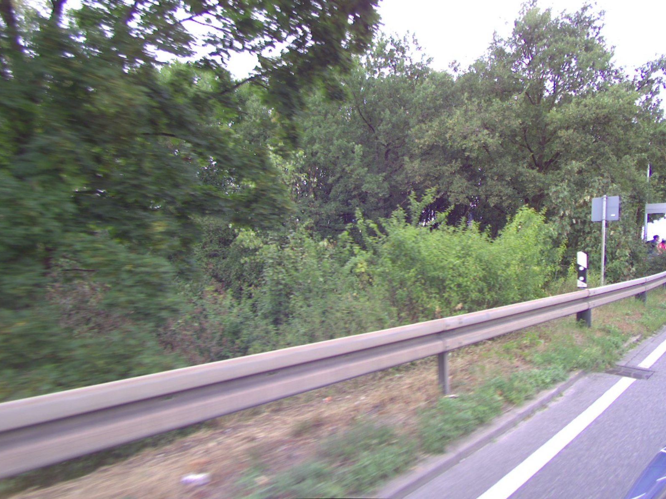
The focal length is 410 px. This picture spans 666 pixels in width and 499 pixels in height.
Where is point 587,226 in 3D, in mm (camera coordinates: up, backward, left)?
(650, -11798, -7372)

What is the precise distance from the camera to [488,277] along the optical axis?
26.7 ft

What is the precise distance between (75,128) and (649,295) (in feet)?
38.0

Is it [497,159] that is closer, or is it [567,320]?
[567,320]

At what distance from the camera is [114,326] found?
16.0m

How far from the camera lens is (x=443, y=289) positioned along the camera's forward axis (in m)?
8.33

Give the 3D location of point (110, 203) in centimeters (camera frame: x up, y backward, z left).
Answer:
(62, -575, 306)

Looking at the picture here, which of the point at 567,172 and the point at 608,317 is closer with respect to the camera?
the point at 608,317

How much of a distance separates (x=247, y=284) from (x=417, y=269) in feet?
16.2

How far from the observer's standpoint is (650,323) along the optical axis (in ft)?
24.0

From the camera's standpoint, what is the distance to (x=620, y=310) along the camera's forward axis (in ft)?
25.3

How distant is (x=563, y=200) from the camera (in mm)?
11713

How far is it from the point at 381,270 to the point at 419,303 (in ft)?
3.01

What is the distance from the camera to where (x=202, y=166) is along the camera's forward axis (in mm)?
5176

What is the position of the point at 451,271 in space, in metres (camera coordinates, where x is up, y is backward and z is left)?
(-0.41, -7.81, -2.26)

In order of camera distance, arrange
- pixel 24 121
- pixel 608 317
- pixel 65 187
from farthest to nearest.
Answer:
pixel 608 317
pixel 24 121
pixel 65 187

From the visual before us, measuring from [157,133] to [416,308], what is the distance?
17.3ft

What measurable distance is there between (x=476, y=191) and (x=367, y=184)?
3.93 metres

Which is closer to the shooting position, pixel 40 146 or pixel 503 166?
pixel 40 146

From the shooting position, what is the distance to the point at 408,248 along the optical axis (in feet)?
25.6

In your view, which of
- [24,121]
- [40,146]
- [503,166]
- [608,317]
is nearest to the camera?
[40,146]

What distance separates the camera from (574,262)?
12167 millimetres

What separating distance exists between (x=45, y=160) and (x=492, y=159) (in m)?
14.0
